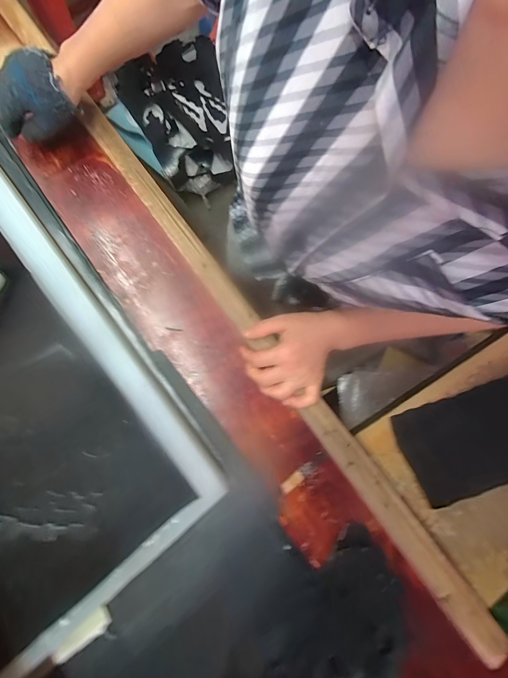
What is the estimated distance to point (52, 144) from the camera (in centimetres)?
41.6

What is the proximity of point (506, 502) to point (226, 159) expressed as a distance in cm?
129.5

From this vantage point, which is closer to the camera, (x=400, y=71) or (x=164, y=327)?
(x=400, y=71)

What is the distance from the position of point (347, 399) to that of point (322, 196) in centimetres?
89.7

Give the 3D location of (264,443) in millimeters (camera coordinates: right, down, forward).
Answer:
(8, 125, 423)

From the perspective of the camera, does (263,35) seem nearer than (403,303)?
Yes

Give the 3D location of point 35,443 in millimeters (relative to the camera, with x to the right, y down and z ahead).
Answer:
(-239, 107, 336)

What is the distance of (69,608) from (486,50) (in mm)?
506

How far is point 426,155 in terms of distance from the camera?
0.504ft

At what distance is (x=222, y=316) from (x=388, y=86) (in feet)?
1.059

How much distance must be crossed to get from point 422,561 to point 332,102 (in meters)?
0.474

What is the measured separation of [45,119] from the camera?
34.6 cm

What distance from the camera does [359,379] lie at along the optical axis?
1.042m

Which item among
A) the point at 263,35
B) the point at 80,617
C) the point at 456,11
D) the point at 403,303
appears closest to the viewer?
the point at 456,11

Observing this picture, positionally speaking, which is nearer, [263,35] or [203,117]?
[263,35]

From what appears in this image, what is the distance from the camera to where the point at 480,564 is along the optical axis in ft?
2.054

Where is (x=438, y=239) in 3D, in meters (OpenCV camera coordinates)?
(0.112, -0.065, 0.193)

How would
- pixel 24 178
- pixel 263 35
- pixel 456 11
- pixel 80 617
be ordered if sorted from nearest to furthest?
1. pixel 456 11
2. pixel 263 35
3. pixel 80 617
4. pixel 24 178

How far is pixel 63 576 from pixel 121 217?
1.389 feet

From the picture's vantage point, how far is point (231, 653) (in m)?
0.387

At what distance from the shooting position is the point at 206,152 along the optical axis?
1.154m

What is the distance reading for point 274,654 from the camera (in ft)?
1.290

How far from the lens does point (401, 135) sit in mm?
145
